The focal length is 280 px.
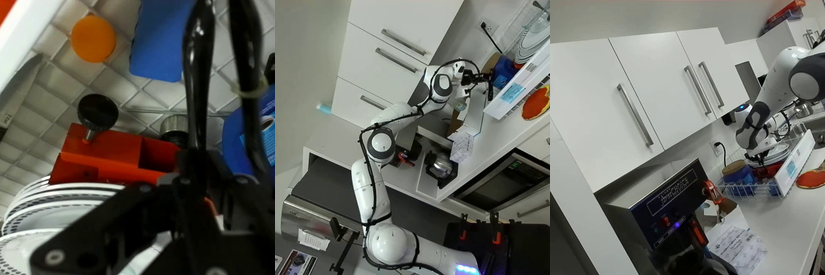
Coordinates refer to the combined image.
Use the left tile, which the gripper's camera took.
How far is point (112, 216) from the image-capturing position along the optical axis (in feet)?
0.33

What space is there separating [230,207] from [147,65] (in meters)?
0.17

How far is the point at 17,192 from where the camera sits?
442mm

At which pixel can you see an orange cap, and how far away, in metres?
[93,38], 0.253 metres

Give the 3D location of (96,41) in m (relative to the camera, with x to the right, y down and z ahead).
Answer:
(-0.037, -0.087, 0.255)

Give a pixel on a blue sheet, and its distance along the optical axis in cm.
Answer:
(162, 42), 24.1 cm

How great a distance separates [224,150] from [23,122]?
24.1 centimetres

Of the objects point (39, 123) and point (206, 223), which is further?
point (39, 123)

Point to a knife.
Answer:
[1, 115]

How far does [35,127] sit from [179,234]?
0.969ft

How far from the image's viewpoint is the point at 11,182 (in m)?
0.43

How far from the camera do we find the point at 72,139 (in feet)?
0.96

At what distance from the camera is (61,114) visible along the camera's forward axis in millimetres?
338

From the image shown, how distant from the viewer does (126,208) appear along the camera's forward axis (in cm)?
10.5

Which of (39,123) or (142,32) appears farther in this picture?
(39,123)

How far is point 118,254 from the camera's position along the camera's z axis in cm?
10.2

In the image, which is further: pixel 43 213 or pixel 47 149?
pixel 47 149

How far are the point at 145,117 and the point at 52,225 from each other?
165 millimetres

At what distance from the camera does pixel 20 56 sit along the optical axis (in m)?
0.14

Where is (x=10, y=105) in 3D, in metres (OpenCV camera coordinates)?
(-0.136, -0.034, 0.304)

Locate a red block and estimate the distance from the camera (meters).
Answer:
(112,152), 0.290 meters
